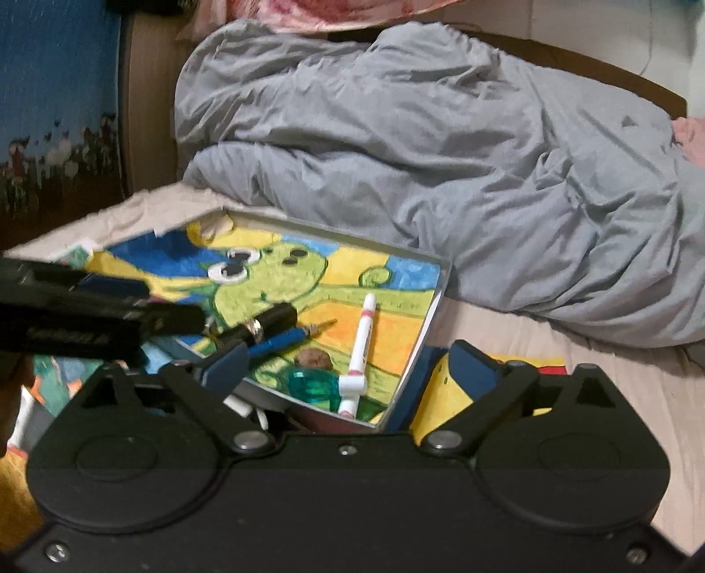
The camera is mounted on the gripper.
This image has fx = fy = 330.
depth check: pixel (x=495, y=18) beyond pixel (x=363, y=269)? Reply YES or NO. YES
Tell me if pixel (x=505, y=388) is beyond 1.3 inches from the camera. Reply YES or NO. YES
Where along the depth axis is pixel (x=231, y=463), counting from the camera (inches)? 2 inches
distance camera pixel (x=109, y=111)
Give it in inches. 33 inches
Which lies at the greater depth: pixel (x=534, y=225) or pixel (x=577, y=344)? pixel (x=534, y=225)
